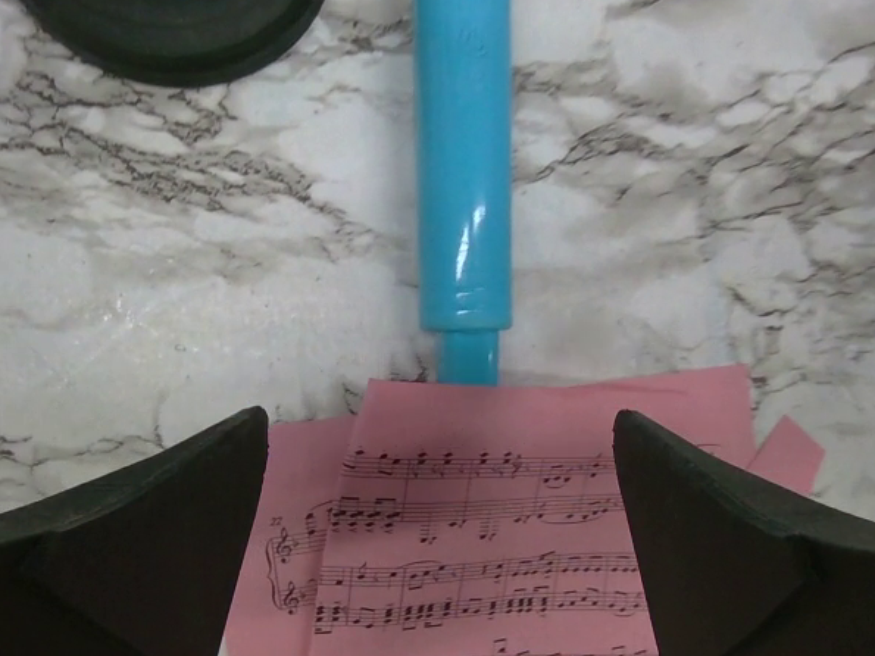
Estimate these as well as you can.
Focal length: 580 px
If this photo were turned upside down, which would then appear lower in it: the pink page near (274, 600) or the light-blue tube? the light-blue tube
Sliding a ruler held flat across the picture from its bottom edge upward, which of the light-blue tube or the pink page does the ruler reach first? the pink page
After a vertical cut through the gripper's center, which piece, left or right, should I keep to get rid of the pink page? right
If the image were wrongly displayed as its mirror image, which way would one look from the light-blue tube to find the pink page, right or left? right
